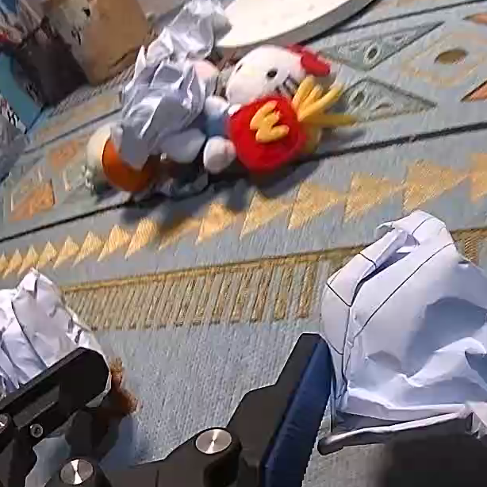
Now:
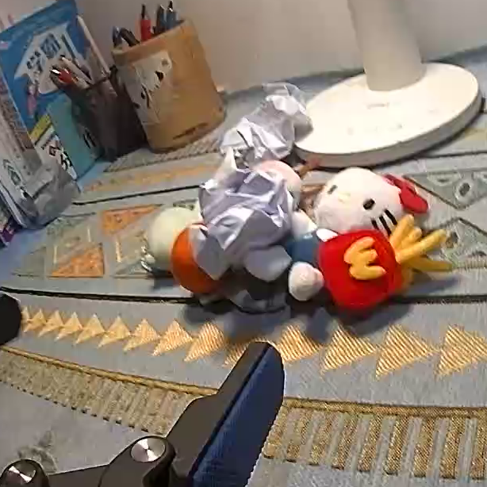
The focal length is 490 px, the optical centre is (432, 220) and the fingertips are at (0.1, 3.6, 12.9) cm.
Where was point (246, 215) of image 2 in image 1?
[157, 102]
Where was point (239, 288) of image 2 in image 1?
[166, 177]
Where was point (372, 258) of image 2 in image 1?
[275, 119]
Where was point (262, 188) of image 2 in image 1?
[171, 77]
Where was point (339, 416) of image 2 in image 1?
[256, 273]
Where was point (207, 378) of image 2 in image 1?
[143, 266]
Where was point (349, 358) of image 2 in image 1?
[264, 218]
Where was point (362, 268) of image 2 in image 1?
[267, 131]
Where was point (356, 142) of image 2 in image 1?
[270, 30]
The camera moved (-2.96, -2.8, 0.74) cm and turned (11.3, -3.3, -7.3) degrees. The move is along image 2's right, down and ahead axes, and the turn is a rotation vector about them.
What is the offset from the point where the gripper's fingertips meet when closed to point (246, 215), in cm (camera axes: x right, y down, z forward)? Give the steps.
Same point in image 1: (157, 102)
Lens distortion: too large to triangulate
Depth by eye ≈ 21.2 cm
Right of the camera ≈ -8.5 cm
Down from the camera ≈ -0.2 cm
Offset = (right, down, depth) − fingertips = (-8.5, -0.2, 21.2) − (0.1, 3.6, 12.9) = (-8.6, -3.8, 8.3) cm
If I closed now, would that point be between the fingertips? no
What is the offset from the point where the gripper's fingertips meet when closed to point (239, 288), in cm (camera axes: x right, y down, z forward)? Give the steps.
Same point in image 1: (166, 177)
Lens distortion: too large to triangulate
Depth by eye ≈ 24.3 cm
Right of the camera ≈ -10.2 cm
Down from the camera ≈ 3.6 cm
Offset = (right, down, depth) − fingertips = (-10.2, 3.6, 24.3) − (0.1, 3.6, 12.9) = (-10.3, 0.0, 11.4) cm
If I closed now, would that point be between the fingertips? no
